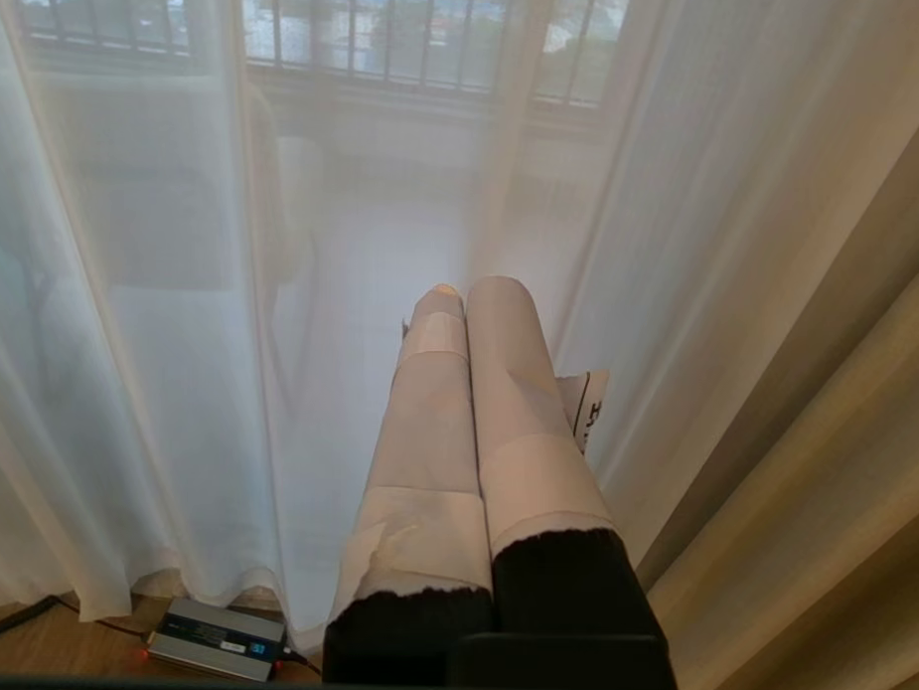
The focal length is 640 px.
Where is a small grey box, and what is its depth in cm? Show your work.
Position in the image: (217, 637)
Edges: (157, 626), (281, 656)
Apparent size = sqrt((281 - 157)^2 + (656 - 626)^2) = 128 px
Physical size: about 22.6 cm
Depth = focal length * physical size / apparent size = 640 * 22.6 / 128 = 113.0 cm
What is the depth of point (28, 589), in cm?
104.8
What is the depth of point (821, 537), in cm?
55.4
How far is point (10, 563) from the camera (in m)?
0.985
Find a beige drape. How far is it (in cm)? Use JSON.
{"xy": [918, 385], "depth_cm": 47.2}
